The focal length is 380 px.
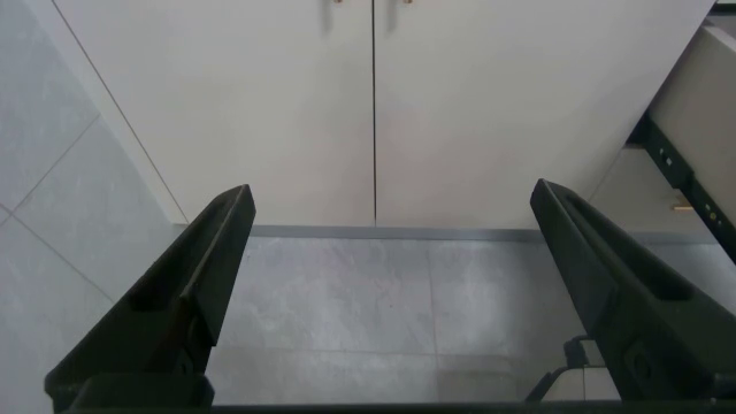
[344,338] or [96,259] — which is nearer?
[96,259]

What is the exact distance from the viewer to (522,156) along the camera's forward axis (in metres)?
0.67

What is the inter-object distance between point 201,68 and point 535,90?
1.648ft

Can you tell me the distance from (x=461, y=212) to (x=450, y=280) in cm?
19.0

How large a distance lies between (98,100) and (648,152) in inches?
35.66

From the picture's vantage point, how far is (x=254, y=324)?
32.25 inches

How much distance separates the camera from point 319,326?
0.82 meters

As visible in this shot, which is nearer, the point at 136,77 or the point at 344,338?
the point at 136,77

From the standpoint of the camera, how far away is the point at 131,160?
2.290ft

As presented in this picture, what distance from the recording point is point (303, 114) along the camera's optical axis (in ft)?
2.00

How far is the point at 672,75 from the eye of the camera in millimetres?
546

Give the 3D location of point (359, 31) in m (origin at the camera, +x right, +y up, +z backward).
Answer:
(-0.013, 0.242, -0.502)

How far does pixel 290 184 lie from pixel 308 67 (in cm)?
25.9

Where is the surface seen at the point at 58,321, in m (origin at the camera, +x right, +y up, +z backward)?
(-0.458, -0.164, -0.538)

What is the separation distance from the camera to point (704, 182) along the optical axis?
49.8cm

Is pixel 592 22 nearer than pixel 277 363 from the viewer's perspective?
Yes

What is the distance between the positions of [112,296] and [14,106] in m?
0.34

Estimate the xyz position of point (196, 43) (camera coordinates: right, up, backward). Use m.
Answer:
(-0.244, 0.237, -0.521)

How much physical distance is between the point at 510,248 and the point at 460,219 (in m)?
0.22

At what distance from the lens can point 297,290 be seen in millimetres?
880

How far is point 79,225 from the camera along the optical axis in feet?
1.90
